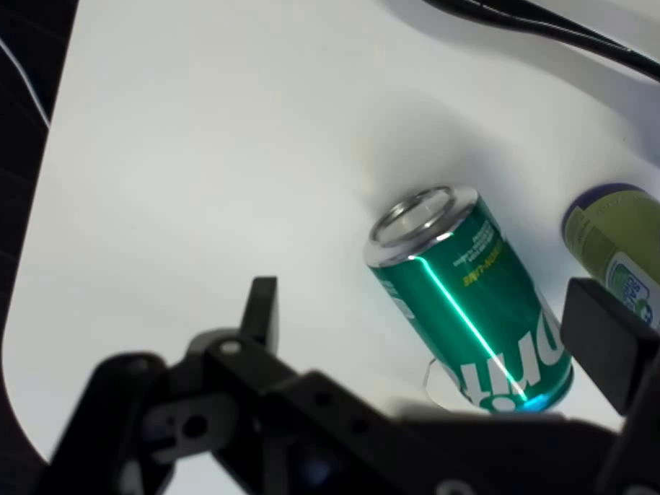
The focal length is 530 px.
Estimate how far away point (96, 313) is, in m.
0.35
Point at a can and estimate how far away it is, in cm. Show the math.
Position in the image: (467, 301)
Endpoints: (423, 341), (525, 269)
Size in the image = √((525 - 423)² + (341 - 269)²) = 125 px
Actual size ≈ 5.9 cm
Depth = focal length · actual size / size in the image = 530 · 5.9 / 125 = 25.0 cm
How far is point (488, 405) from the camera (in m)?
0.26
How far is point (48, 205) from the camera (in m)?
0.31
